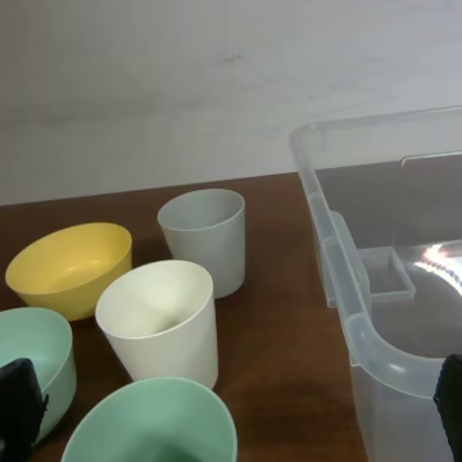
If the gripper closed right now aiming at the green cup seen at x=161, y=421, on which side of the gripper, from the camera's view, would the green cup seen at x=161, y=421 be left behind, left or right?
left
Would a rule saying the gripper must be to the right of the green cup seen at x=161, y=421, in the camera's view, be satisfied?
yes
